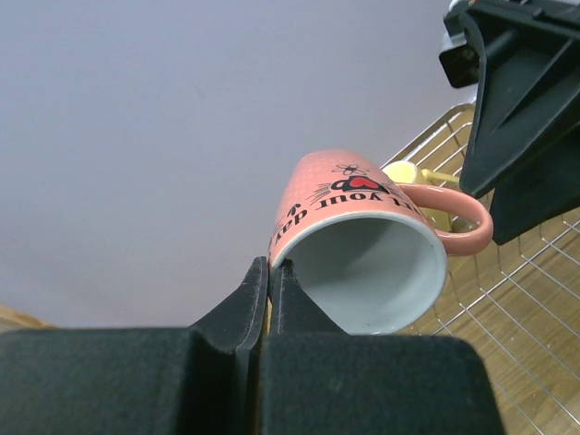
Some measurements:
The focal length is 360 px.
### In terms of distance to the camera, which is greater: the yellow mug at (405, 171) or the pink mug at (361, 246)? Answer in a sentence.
The yellow mug is further away.

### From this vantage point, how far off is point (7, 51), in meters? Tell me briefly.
Depth: 0.385 m.

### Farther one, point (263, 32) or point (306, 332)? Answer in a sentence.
Point (263, 32) sits farther back.

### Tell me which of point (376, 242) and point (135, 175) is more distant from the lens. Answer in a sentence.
Point (135, 175) is further away.

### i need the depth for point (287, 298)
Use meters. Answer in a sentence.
It's roughly 0.100 m from the lens.

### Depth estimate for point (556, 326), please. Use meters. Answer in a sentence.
The camera is 0.378 m from point (556, 326).

